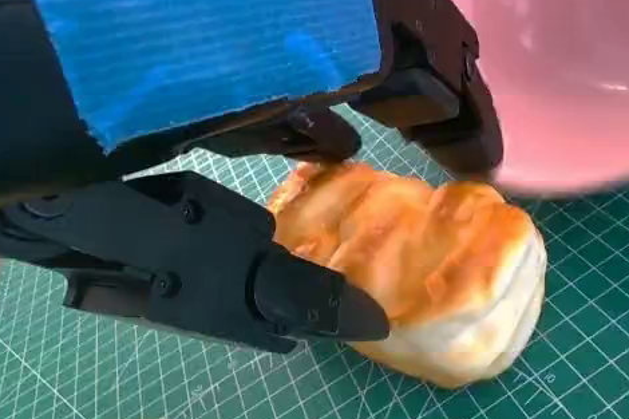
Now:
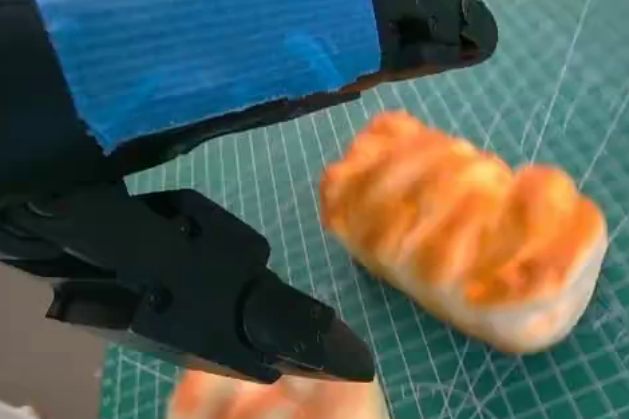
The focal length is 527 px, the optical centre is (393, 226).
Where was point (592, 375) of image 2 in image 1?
[523, 411]
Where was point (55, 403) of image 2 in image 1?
out of view
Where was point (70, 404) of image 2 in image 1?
out of view
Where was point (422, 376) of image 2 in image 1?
out of view
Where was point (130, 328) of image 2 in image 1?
on the gripper
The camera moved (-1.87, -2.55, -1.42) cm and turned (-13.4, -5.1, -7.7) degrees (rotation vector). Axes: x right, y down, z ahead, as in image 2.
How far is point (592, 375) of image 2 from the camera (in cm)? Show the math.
Same point in image 1: (523, 411)
Lens distortion: small
Without the rotation = (523, 411) rotated by (13.4, 5.1, 7.7) degrees = (548, 302)
Shift in y = 302 - 375 = -73 px
Pixels from centre = 302 - 226 = 76 px
Depth = (focal length * move down - pixels from centre * move ahead) / shift = (527 * (-2.55) - 76 * (-1.42)) / (-73) = (-1343.85 - (-107.92)) / (-73) = -1235.93 / (-73) = 16.9 cm
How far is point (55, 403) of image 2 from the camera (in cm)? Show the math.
Same point in image 1: out of view, so can't triangulate
Depth: about 23.4 cm
